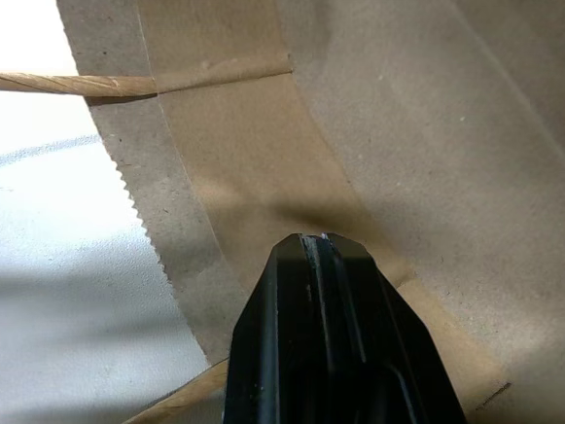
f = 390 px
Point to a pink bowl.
not in view

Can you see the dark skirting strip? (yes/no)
no

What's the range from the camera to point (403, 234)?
11.3 cm

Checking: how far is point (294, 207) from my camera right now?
10.9 cm

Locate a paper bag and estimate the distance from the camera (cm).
(406, 121), 11.9 cm

